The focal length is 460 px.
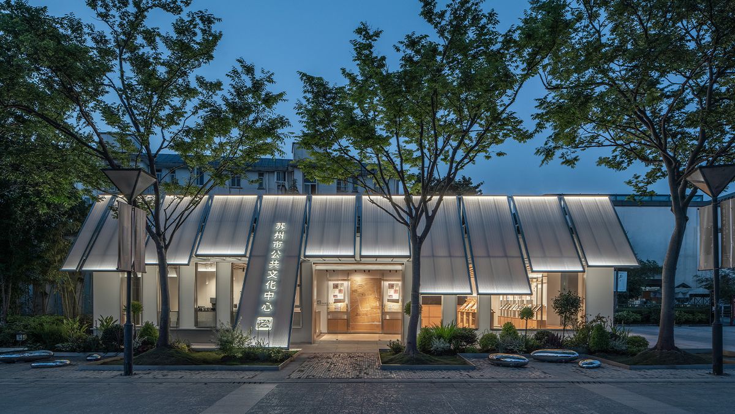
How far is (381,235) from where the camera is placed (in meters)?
18.3

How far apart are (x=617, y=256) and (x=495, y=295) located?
16.1ft

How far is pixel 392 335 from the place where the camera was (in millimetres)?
20531

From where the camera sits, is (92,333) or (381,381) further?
(92,333)

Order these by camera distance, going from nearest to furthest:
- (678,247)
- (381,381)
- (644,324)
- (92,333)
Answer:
(381,381)
(678,247)
(92,333)
(644,324)

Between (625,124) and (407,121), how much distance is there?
24.4ft

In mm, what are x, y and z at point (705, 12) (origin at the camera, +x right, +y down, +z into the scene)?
(9070, -5213, 12383)

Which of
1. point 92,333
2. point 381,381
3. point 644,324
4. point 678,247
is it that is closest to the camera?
point 381,381

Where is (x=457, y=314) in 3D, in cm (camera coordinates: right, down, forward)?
(353, 419, 1802)

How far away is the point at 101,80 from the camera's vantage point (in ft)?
44.8

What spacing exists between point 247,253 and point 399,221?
261 inches

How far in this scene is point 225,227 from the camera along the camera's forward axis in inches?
736

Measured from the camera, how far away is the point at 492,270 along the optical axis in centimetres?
1670

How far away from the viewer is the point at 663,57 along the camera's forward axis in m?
12.8

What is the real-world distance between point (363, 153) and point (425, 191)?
2.34 metres

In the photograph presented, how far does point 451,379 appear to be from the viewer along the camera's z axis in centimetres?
1162

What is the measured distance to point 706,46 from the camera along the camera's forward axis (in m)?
12.9

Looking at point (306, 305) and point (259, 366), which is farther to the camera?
point (306, 305)

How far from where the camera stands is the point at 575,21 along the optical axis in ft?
41.3

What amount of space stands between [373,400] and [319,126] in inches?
318

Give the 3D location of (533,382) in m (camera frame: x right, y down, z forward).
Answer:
(4.11, 4.34, 11.44)

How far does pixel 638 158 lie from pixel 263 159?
4137 cm

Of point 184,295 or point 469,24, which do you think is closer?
point 469,24
